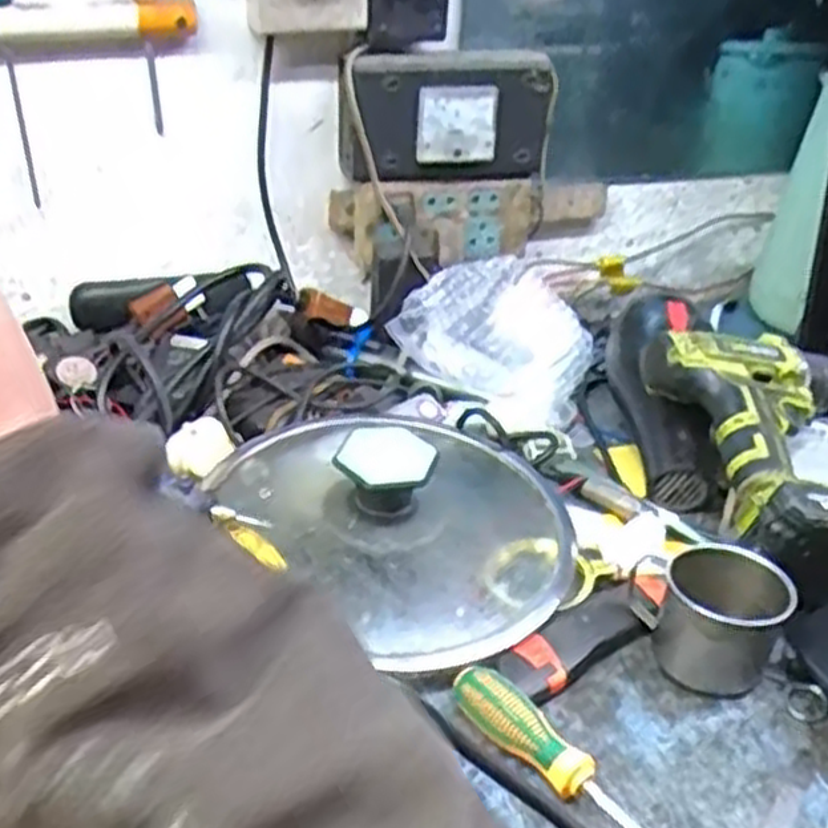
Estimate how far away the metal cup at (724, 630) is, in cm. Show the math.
Edge pixels: (745, 549), (697, 694)
True span ≈ 8.9 cm
Span in the image = √((745 - 697)² + (694 - 549)²) = 153 px
Focal length ≈ 980 px
Distance from the camera = focal length × true span / span in the image = 980 × 8.9 / 153 = 57.0 cm
